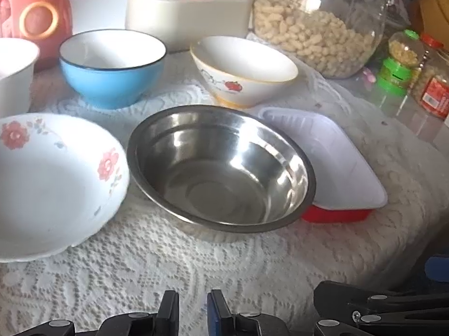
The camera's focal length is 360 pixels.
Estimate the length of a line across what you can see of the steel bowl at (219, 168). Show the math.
True size ~ 17.0 cm
Edge pixels: (128, 142), (314, 194)
Apparent size = sqrt((314 - 128)**2 + (194 - 142)**2) = 193 px
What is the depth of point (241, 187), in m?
0.37
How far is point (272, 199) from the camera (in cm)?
34.9
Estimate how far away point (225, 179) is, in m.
0.37
